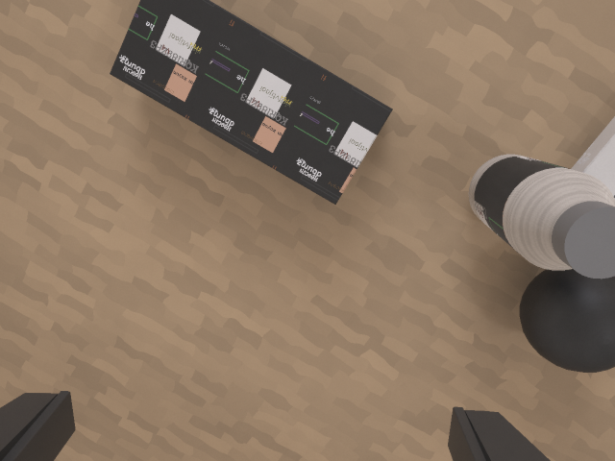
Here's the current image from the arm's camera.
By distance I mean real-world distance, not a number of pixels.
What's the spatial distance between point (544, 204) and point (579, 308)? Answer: 8.7 cm
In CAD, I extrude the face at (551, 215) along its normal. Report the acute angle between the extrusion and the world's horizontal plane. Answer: 24°
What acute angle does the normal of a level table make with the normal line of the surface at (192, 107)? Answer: 0°
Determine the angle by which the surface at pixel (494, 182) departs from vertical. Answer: 0°
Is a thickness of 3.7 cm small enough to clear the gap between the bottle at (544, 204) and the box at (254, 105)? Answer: Yes
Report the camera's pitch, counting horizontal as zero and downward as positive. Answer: 75°
